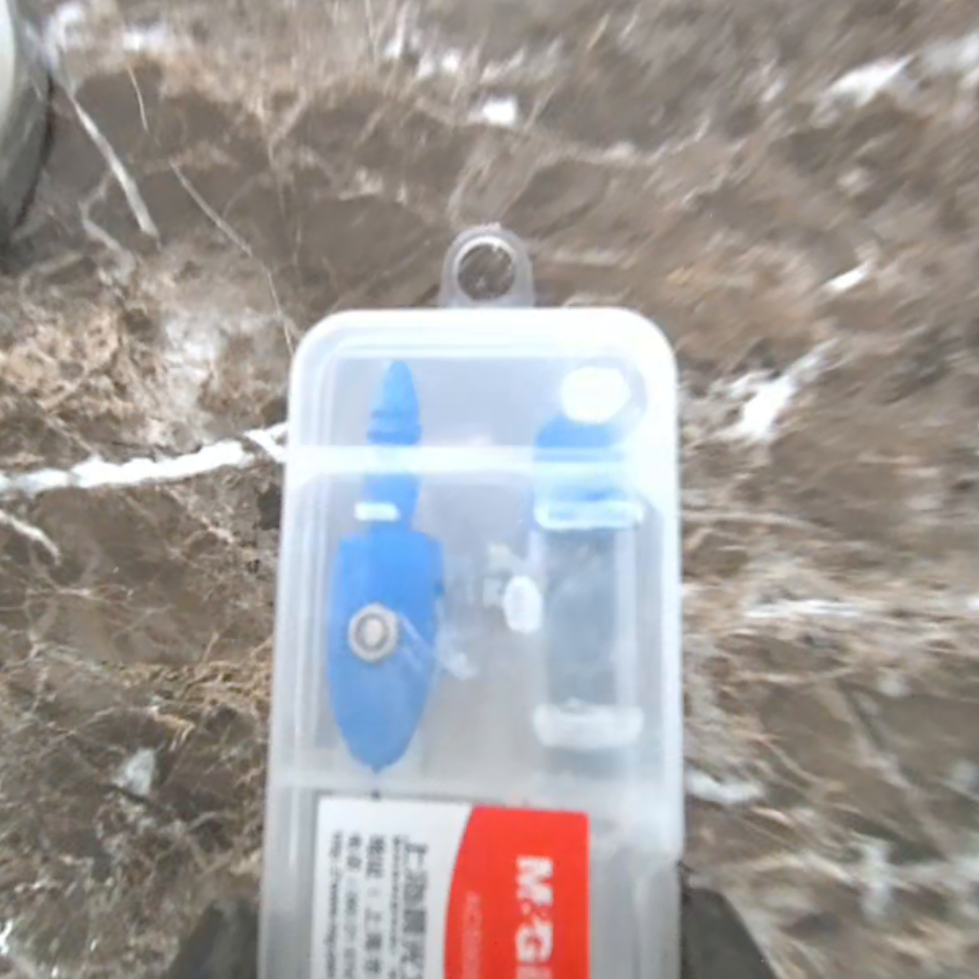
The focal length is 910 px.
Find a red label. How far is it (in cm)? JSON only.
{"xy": [517, 948], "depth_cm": 8.2}
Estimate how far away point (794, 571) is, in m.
0.192
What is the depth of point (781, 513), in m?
0.196
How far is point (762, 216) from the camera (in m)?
0.219
